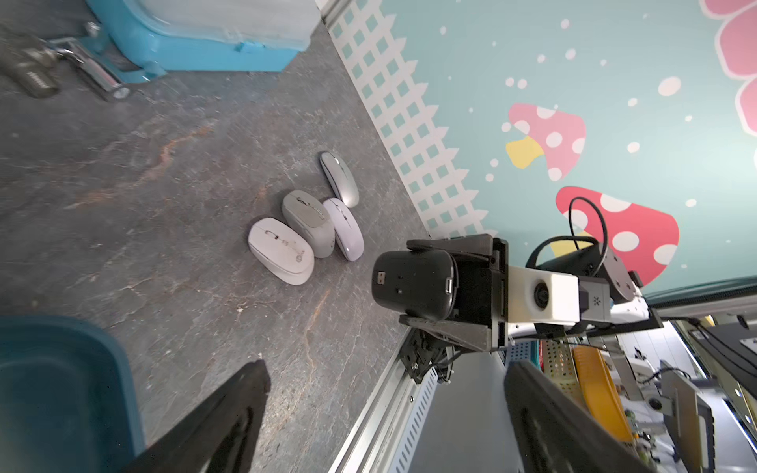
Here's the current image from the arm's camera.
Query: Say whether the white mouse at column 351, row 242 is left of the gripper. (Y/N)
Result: Y.
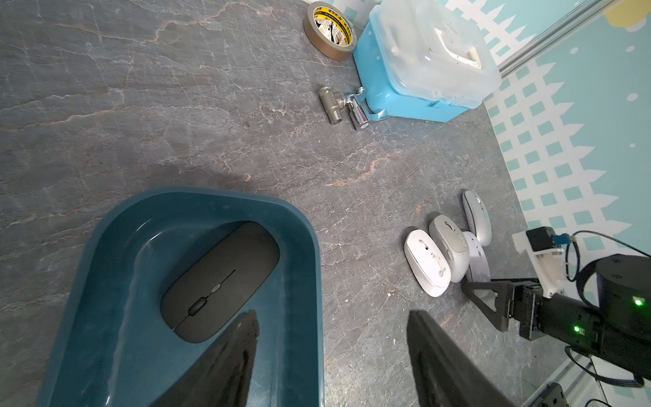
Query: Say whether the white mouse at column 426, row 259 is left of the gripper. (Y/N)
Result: N.
